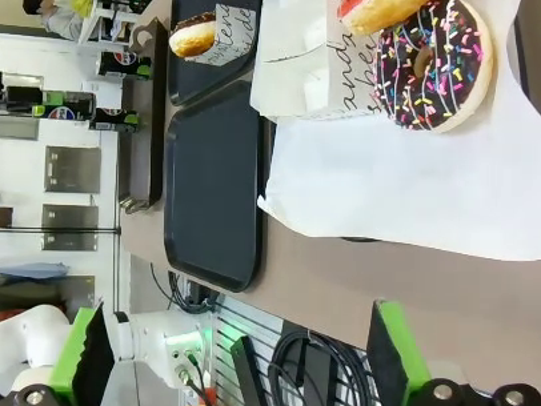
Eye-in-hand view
which farther the surface at column 43, row 144 vs the surface at column 416, row 193	the surface at column 43, row 144
closer to viewer the surface at column 291, row 310 vs the surface at column 77, row 28	the surface at column 291, row 310
nearest pick (the surface at column 276, row 364, the surface at column 144, row 252)	the surface at column 276, row 364
the surface at column 239, row 140 depth	0.61 meters
distance from the surface at column 43, row 144 to the surface at column 276, row 364	3.83 meters
